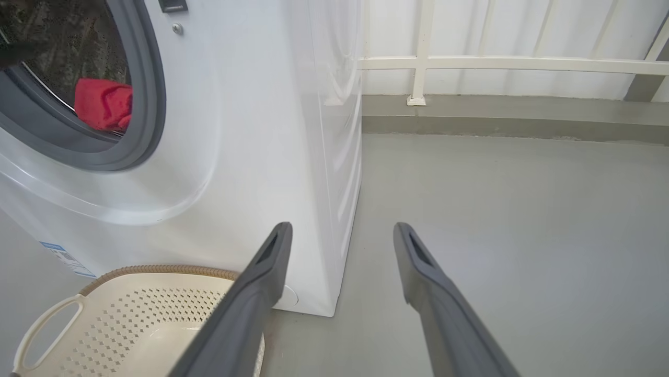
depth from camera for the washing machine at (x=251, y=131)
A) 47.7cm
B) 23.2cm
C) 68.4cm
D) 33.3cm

B)

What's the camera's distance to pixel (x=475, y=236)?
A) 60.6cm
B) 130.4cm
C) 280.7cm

A)

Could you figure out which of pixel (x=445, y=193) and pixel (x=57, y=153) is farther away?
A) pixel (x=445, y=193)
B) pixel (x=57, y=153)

A)

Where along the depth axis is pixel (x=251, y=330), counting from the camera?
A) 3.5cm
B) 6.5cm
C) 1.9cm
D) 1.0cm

B)

